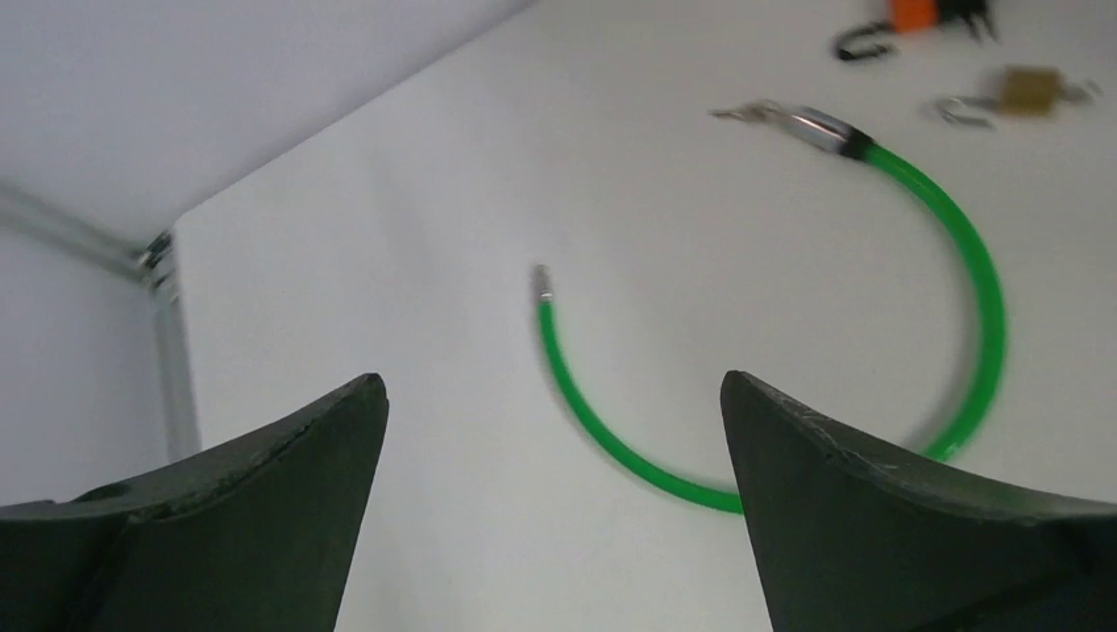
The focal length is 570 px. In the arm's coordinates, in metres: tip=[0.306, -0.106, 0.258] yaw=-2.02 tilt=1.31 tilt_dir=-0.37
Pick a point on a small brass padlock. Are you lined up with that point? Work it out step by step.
Small brass padlock: at (1033, 88)
Going straight down, the gripper lands at: (665, 492)
Error right in the image ≈ 0.273 m
Error up in the image ≈ 0.257 m
Image right, in the arm's axes = (cos(yaw), sin(yaw)) = (cos(-2.02), sin(-2.02)) = (-0.434, -0.901)
Image up, in the arm's axes = (-sin(yaw), cos(yaw)) = (0.901, -0.434)
Move = error right × image right + error up × image up = 0.273 × (-0.434, -0.901) + 0.257 × (0.901, -0.434) = (0.113, -0.358) m
New position = tip + move = (0.306, -0.106) + (0.113, -0.358) = (0.419, -0.464) m
Distance to move = √(0.113² + (-0.358)²) = 0.375 m
Lined up (within 0.02 m)? 0.375 ≥ 0.02, so no
